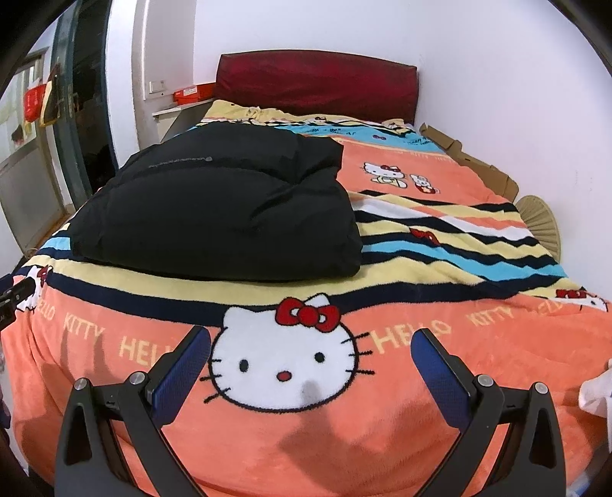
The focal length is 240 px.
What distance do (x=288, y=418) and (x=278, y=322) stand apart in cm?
10.9

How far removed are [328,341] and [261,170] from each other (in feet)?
0.764

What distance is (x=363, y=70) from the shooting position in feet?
3.898

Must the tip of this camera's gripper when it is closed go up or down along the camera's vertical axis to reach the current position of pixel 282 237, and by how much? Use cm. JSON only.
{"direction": "up", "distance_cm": 6.2}

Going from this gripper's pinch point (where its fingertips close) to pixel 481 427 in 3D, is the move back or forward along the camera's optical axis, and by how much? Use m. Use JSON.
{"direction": "back", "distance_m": 0.088}

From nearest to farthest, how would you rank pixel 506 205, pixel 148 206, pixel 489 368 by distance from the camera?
pixel 489 368 → pixel 148 206 → pixel 506 205

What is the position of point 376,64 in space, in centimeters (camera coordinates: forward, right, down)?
(115.7, 44.4, -134.2)

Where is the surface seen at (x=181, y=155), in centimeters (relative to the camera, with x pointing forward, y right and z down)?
(28.8, -19.3, -15.6)

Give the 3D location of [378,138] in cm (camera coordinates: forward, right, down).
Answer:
(108.4, 35.1, -63.6)

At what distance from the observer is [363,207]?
19.63 inches

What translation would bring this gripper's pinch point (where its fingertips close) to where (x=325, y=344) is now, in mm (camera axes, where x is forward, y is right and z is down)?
(93, 12, 46)

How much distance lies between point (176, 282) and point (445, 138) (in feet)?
4.487

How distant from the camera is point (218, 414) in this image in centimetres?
16.2

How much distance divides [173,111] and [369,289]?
1586mm

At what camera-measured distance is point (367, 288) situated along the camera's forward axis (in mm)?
288

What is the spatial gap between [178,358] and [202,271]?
22.8 cm

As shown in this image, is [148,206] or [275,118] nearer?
[148,206]

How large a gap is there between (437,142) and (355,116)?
607 mm

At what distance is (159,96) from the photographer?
102.8 cm

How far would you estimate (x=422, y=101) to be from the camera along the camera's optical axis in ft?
4.125

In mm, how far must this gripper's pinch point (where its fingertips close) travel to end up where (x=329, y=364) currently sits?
95

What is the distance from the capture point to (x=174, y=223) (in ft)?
0.833

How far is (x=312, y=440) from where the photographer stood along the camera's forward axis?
5.90 inches

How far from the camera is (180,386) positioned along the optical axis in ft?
0.233

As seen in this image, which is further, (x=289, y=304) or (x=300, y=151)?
(x=300, y=151)

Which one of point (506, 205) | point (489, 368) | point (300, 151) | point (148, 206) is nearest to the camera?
point (489, 368)

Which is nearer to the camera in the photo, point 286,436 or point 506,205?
point 286,436
